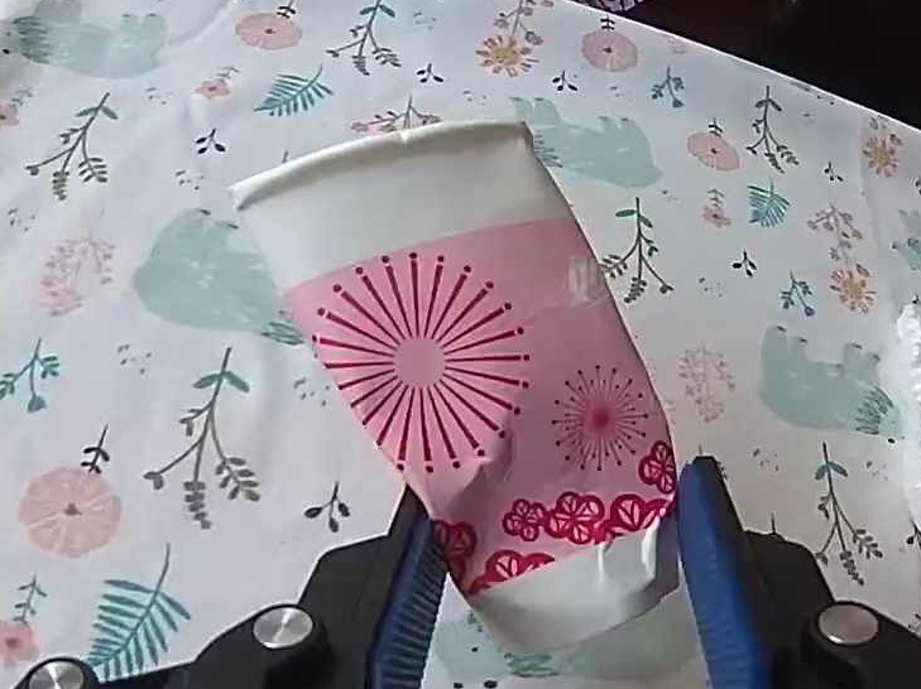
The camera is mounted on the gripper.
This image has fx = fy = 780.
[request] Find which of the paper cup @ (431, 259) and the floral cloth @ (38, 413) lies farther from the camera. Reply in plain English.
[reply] That's the floral cloth.
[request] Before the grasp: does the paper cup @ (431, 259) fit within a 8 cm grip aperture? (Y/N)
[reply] Y
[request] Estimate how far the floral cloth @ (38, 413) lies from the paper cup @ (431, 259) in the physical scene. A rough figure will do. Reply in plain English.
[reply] It comes to 11 cm.
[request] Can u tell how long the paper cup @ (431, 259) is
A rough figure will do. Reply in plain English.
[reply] My estimate is 9 cm.
